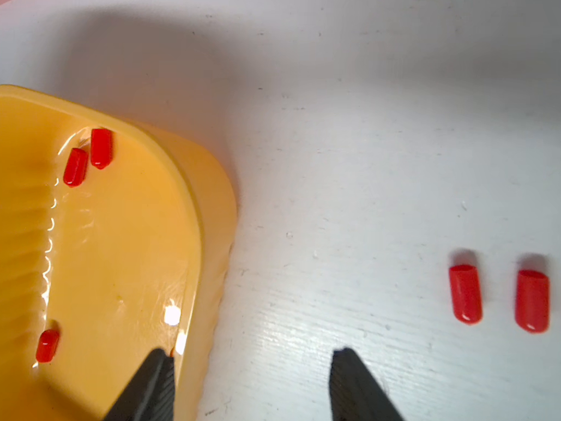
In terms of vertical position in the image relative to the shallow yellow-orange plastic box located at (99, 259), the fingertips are further down.
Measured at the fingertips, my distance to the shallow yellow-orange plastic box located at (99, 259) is 18.3 centimeters.
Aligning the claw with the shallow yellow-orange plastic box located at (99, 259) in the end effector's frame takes 10.1 centimeters to the left and 8.1 centimeters down.
